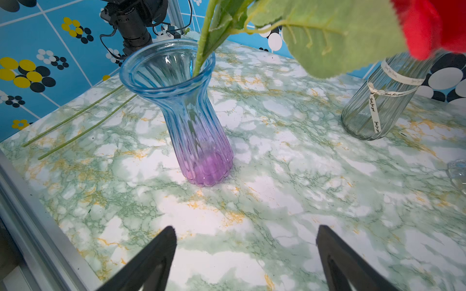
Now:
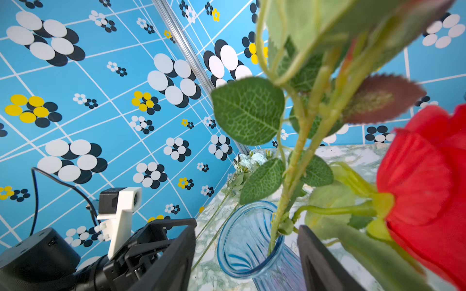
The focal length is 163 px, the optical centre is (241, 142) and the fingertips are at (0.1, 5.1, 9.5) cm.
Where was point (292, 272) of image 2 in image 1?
[207, 119]
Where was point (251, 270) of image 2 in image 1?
[160, 87]
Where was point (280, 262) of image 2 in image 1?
[197, 104]
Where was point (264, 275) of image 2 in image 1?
[179, 107]
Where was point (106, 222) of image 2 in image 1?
out of view
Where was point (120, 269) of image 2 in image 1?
out of view
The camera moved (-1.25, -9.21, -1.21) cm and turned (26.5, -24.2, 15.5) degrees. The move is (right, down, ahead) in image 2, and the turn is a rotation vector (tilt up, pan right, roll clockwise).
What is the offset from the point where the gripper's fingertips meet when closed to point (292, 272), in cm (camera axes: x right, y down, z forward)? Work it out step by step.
Same point in image 1: (207, 119)
Lens distortion: small, but non-square pixels can throw off triangulation
Depth by eye ~ 22.6 cm
Right of the camera ~ 6.9 cm
Down from the camera ~ 16.9 cm
Offset = (right, down, depth) - fingertips = (6.9, 16.9, 22.6) - (0.1, 5.1, 9.5) = (6.8, 11.8, 13.1) cm
Is that point where the fingertips would close? no
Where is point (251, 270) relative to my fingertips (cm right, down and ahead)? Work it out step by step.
Same point in image 1: (160, 87)
Lens distortion: small, but non-square pixels can throw off triangulation
Depth by eye ~ 18.2 cm
Right of the camera ~ 1.0 cm
Down from the camera ~ 13.4 cm
Offset = (right, down, depth) - fingertips = (1.0, 13.4, 18.2) - (0.1, 5.1, 9.5) = (0.9, 8.3, 8.7) cm
Is that point where the fingertips would close? no
